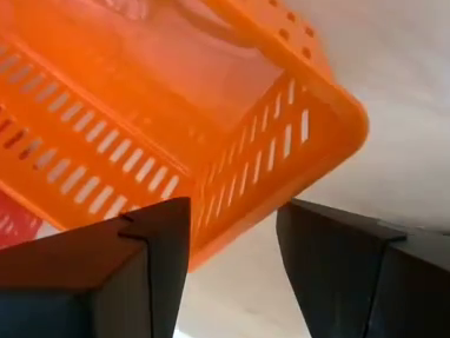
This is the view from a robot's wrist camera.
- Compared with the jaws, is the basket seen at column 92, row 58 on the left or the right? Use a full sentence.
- With respect to the fingers, the basket seen at column 92, row 58 is located on the left.
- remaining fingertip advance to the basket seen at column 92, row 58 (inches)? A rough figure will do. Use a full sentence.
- The fingertips would come level with the basket seen at column 92, row 58 after a forward move of 3 in.
